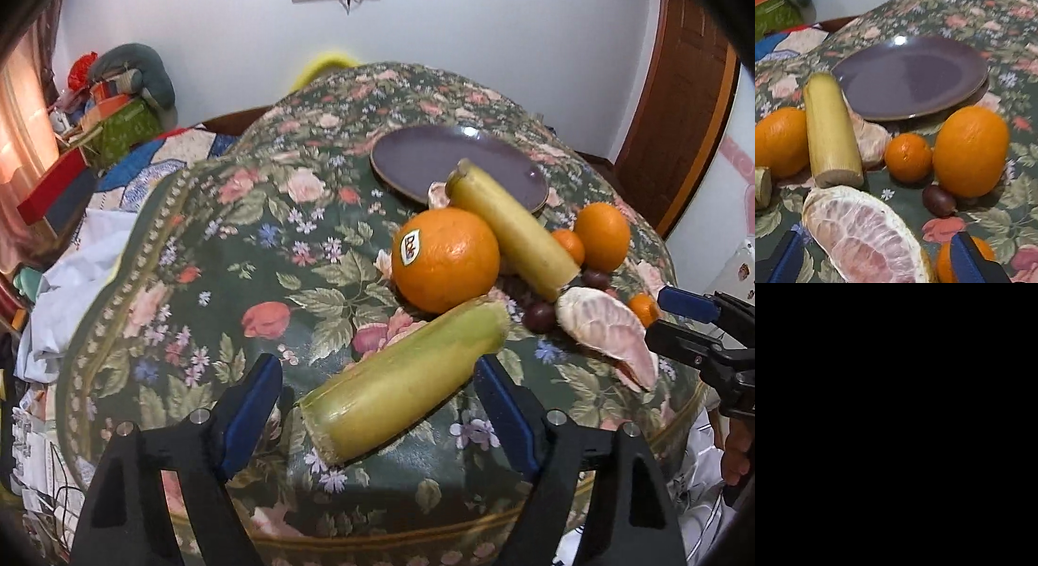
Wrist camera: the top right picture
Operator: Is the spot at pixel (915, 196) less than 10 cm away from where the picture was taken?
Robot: No.
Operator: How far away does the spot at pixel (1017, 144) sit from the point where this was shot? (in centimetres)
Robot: Approx. 21 cm.
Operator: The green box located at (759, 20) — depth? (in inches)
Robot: Approx. 53 in.
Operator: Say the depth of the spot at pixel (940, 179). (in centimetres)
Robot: Approx. 18 cm.
